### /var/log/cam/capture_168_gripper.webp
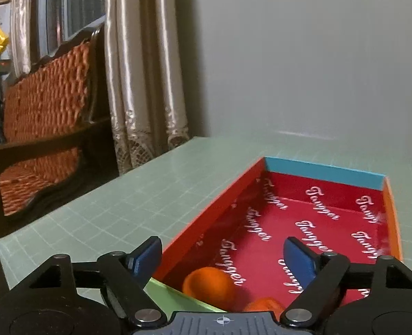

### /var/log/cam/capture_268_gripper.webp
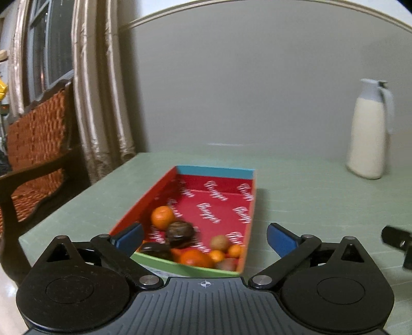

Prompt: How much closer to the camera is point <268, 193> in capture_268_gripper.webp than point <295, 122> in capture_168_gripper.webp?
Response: 18.4 cm.

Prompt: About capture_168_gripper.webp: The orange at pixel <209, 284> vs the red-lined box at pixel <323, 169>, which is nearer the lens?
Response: The orange.

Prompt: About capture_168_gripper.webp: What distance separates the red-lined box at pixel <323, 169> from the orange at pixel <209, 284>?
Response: About 21.5 cm.

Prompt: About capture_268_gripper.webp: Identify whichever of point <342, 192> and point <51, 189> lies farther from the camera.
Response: Point <51, 189>.

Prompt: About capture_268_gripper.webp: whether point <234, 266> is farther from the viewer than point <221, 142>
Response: Nope.

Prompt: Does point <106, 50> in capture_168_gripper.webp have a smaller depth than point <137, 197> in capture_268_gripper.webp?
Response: Nope.

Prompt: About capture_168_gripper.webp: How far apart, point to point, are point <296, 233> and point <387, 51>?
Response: About 43.9 cm.

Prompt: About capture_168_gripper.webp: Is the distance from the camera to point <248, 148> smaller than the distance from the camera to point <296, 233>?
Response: Nope.

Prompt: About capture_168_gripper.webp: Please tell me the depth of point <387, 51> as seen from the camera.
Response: About 39.9 cm.

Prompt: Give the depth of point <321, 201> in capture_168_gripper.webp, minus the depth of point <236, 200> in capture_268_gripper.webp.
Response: -6.0 cm.

